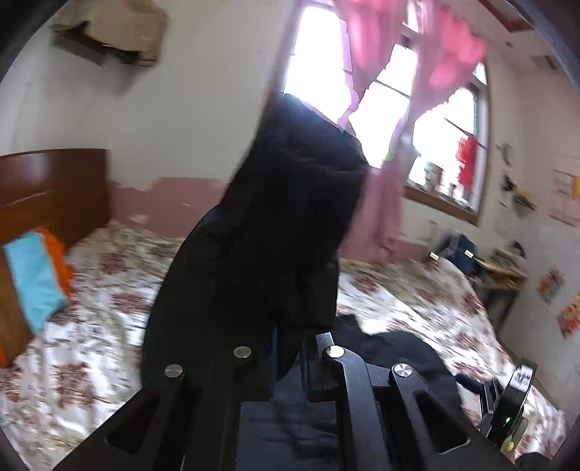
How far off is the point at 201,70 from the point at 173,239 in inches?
37.28

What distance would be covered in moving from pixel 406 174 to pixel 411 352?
1.129 metres

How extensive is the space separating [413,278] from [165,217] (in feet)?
4.869

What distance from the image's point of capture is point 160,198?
42.92 inches

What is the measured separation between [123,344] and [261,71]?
1324mm

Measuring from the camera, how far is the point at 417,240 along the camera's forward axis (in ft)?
4.308

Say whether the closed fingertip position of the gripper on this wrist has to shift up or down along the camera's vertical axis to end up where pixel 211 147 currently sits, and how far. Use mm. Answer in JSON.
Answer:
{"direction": "up", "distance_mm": 581}

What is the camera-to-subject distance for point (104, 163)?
87.1cm

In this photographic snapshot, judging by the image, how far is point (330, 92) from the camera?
3.313 feet

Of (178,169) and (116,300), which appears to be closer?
(116,300)

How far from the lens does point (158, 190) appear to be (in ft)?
3.519

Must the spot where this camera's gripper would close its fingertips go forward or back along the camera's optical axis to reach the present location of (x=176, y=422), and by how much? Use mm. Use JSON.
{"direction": "back", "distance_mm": 86}

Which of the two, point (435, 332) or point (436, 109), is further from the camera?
point (436, 109)

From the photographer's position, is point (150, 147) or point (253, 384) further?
point (150, 147)

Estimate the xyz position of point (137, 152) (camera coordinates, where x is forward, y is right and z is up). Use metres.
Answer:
(0.976, -0.842, 0.564)

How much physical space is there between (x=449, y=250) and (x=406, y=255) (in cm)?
32.7

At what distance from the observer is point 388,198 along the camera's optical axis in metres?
1.140

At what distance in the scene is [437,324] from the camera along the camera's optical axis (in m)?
0.819

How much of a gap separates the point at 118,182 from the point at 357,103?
145.7 cm

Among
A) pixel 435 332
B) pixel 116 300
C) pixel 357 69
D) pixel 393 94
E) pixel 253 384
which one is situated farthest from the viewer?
pixel 393 94

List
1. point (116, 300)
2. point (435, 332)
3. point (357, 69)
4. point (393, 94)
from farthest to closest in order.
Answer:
point (393, 94) → point (357, 69) → point (435, 332) → point (116, 300)

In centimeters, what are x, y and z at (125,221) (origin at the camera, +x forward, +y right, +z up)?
(110.2, -97.9, 18.8)

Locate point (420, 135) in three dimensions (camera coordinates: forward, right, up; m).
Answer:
(1.127, 0.878, 0.762)

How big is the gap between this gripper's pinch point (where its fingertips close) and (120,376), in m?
0.503

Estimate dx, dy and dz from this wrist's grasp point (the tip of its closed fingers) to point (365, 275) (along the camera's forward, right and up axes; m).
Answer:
(0.937, 0.397, -0.083)

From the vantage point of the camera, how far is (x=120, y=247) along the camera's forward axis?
0.849 metres

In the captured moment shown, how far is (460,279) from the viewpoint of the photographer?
0.990 meters
